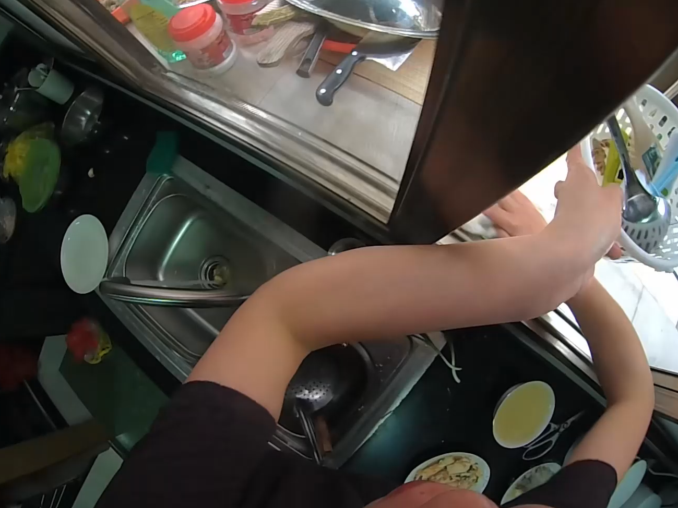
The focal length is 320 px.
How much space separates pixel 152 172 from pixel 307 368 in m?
0.628

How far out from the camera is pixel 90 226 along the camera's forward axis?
0.683 metres

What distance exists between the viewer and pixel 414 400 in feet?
1.982

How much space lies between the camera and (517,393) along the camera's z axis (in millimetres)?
526

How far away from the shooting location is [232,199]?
0.688m

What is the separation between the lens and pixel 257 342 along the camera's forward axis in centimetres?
22.1

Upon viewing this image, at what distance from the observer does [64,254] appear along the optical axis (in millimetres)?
691

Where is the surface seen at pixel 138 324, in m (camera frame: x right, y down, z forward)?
(-0.502, 0.191, 0.691)

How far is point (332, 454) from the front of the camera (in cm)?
59.1

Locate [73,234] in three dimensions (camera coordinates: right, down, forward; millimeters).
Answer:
(-753, -47, 685)

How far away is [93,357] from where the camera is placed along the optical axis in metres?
1.214

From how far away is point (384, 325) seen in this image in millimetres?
210

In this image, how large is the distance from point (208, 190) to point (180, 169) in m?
0.111

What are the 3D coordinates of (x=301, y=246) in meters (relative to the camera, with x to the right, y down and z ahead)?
(-0.077, -0.015, 0.667)

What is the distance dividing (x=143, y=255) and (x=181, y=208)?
0.174 metres
